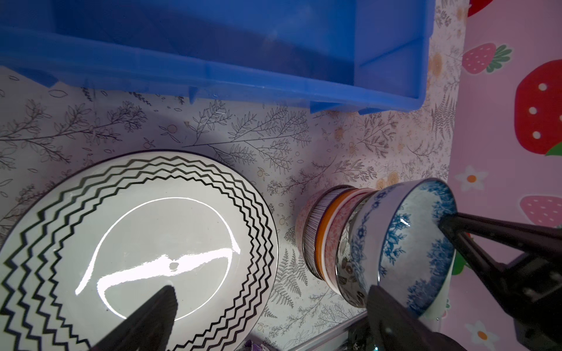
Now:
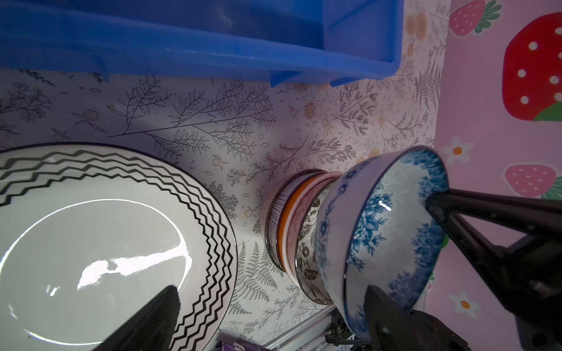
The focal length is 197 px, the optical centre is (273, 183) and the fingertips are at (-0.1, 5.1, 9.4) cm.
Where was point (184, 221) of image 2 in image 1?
[235, 222]
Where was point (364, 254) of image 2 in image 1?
[386, 263]
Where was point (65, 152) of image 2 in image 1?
[166, 157]
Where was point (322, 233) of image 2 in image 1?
[360, 238]
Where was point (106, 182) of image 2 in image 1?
[182, 183]
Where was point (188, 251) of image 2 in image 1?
[234, 250]
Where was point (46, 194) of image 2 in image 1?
[140, 189]
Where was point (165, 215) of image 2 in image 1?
[220, 215]
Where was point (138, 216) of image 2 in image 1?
[199, 214]
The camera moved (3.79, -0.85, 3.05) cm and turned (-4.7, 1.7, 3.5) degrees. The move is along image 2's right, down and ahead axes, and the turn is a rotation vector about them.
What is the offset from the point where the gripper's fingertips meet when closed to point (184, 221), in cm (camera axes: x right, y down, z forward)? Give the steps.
Same point in image 1: (235, 222)
Lens distortion: small
With the camera's turn undone = (235, 222) rotated by (4.7, -1.7, -3.5) degrees = (231, 208)
Disparity in x = 231 - 184 = 47 px
Pixels from centre = 231 - 273 = -42 px
Depth = (focal length * move right - pixels from centre * move ahead) / disparity = (197 * 3.79 - (-42) * 3.05) / 47 = (746.63 - (-128.1)) / 47 = 874.73 / 47 = 18.6 cm
Right of the camera ~ -8.4 cm
Down from the camera ~ 3.3 cm
Offset = (right, down, depth) - fingertips = (-8.4, 3.3, 18.6) - (-0.1, 5.1, 9.4) = (-8.3, -1.8, 9.2) cm
Between the fingers? no
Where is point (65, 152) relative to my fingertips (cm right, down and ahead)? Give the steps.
Same point in image 1: (166, 157)
Lens distortion: small
With the camera's turn undone = (166, 157) rotated by (4.7, -1.7, -3.5) degrees = (155, 147)
Disparity in x = 155 - 65 = 90 px
Pixels from centre = 155 - 273 = -118 px
Depth = (focal length * move right - pixels from centre * move ahead) / disparity = (197 * 3.79 - (-118) * 3.05) / 90 = (746.63 - (-359.9)) / 90 = 1106.53 / 90 = 12.3 cm
Right of the camera = (x - centre x) * depth / focal length = (65 - 273) * 12.3 / 197 = -13.0 cm
Down from the camera = (y - centre y) * depth / focal length = (152 - 183) * 12.3 / 197 = -1.9 cm
Offset = (right, down, depth) - fingertips = (-13.0, -1.9, 12.3) - (-0.1, 5.1, 9.4) = (-12.9, -7.0, 2.9) cm
Between the fingers? no
